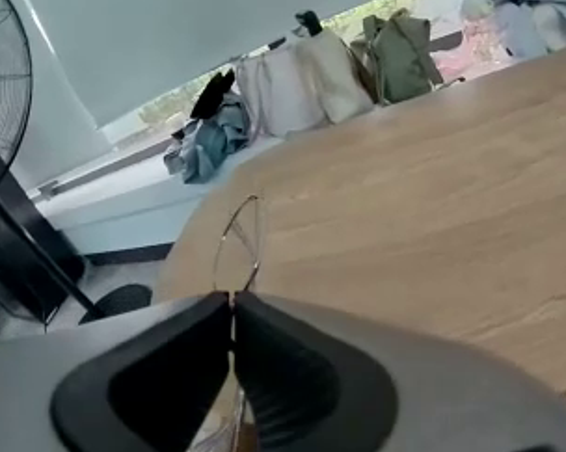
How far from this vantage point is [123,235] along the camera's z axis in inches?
45.12

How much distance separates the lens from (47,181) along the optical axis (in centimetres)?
127.2

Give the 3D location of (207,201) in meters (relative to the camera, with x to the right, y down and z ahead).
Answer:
(-0.142, -0.043, 0.520)

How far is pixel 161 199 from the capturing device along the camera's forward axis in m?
0.961

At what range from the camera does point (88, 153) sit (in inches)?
43.41

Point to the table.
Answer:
(507, 211)

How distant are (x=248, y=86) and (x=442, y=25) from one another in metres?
0.676

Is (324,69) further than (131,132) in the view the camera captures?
No

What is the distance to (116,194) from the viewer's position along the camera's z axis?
98.7 centimetres

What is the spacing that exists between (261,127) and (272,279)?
576 millimetres

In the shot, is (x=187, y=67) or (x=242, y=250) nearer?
(x=242, y=250)

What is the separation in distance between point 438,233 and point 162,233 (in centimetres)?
103.9

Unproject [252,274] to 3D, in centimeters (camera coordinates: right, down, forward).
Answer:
(-3.5, 5.7, 33.5)

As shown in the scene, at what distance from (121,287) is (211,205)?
87.7cm

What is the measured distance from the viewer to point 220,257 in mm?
379

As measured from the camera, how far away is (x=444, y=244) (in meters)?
0.263

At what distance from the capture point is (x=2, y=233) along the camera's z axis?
0.935m

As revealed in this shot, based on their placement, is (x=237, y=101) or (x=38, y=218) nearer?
(x=237, y=101)
